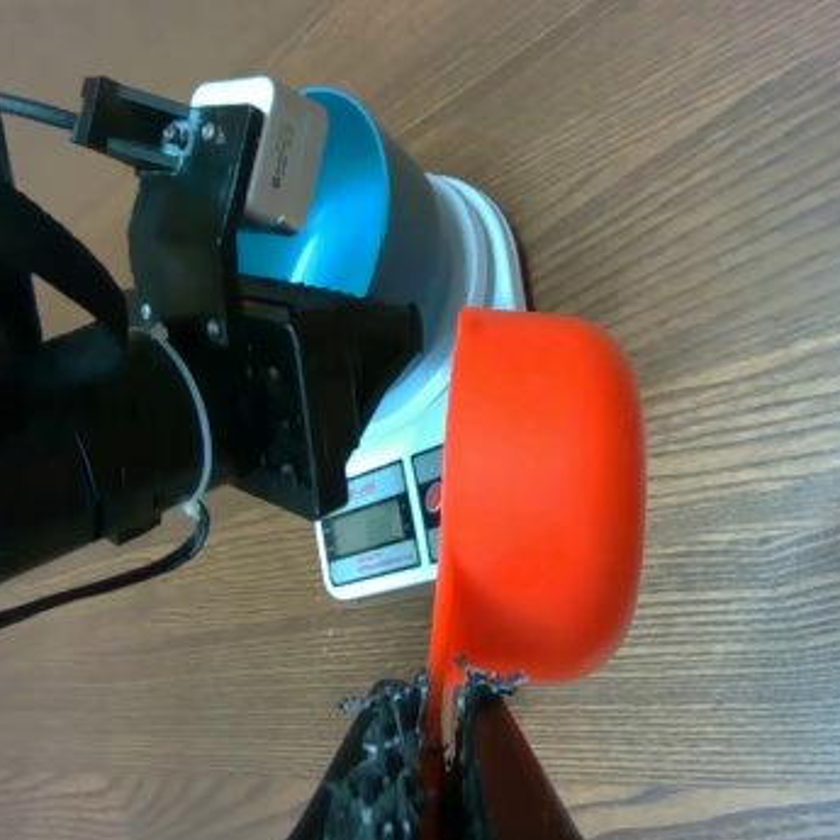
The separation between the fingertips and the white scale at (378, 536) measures 12.7 inches.
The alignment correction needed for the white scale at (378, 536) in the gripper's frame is 1.7 inches left and 5.9 inches down.
